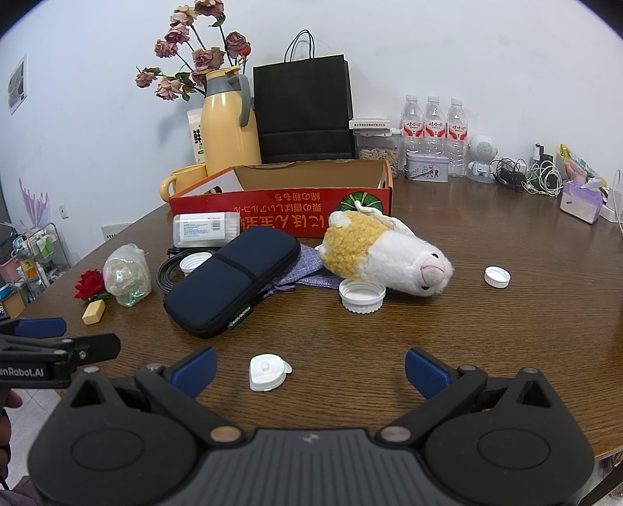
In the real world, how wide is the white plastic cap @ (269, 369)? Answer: 2.9 cm
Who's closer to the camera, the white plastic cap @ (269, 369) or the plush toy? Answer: the white plastic cap
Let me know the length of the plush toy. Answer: 11.1 cm
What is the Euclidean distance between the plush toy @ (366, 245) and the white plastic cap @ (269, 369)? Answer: 12.3 cm
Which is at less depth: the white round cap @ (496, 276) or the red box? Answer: the white round cap
